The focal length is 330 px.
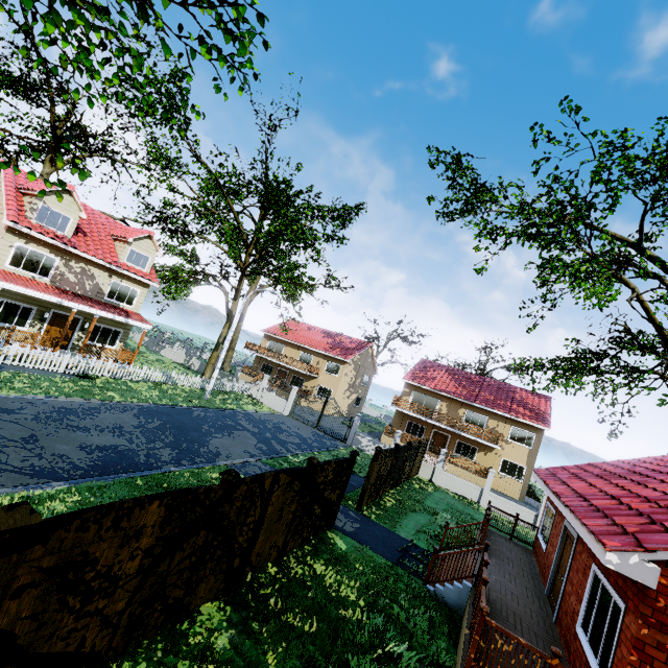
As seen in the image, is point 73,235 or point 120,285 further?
point 120,285

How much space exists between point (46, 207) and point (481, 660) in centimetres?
2514

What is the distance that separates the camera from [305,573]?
8.09 meters

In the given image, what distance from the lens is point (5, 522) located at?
311cm

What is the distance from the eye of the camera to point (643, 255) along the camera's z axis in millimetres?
24859

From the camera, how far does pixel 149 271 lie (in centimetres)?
2395

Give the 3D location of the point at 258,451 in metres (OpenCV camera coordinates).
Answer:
(-3.78, 5.87, 16.70)

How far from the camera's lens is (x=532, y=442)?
29.6m

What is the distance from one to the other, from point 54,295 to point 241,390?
16881mm

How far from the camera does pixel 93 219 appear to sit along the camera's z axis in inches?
874

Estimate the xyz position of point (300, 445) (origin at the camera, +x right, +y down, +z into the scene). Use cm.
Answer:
(-211, 691, 2077)

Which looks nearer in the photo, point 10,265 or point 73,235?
point 10,265

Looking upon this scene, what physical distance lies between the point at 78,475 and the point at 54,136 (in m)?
35.2

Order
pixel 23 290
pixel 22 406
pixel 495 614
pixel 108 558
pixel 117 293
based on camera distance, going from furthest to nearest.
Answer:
pixel 117 293
pixel 23 290
pixel 22 406
pixel 495 614
pixel 108 558

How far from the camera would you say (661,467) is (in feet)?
34.6

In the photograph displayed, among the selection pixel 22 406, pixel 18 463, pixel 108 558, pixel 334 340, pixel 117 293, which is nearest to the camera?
pixel 108 558

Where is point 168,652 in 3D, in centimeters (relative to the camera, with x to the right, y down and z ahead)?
(-253, 488, 511)

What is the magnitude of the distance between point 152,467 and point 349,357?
28.7 metres

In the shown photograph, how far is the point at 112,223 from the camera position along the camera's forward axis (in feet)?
78.2

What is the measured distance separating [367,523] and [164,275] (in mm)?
22598

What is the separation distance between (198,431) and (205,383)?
10368 mm

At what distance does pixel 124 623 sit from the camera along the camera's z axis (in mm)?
4730

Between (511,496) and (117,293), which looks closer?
(117,293)
